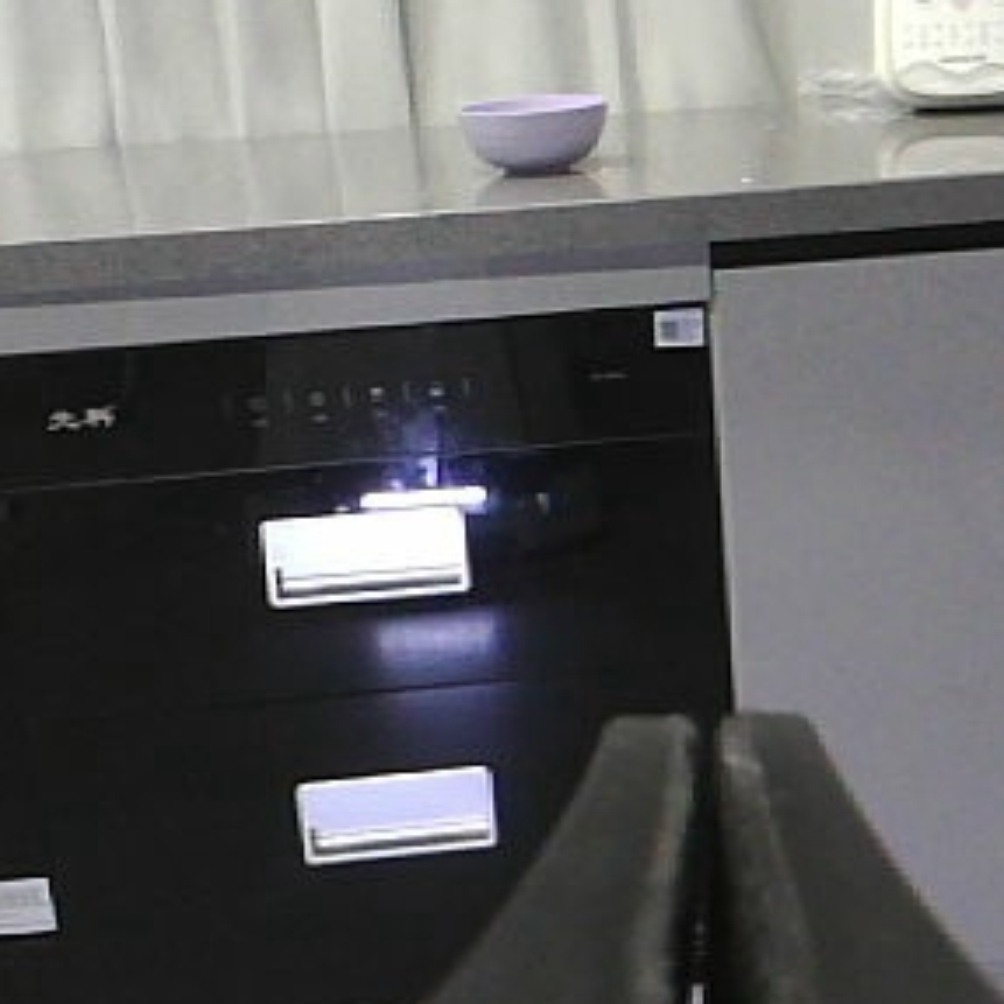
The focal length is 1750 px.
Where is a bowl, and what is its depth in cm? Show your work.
Pixel: (547, 131)
Edge pixels: (467, 134), (599, 134)
Apparent span = 599 − 467 = 132 px
Actual span ≈ 11.2 cm
Depth = focal length × actual span ÷ apparent span = 1750 × 11.2 ÷ 132 = 148.5 cm
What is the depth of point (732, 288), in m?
1.382
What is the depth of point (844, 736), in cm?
150.8
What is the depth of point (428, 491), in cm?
141.9
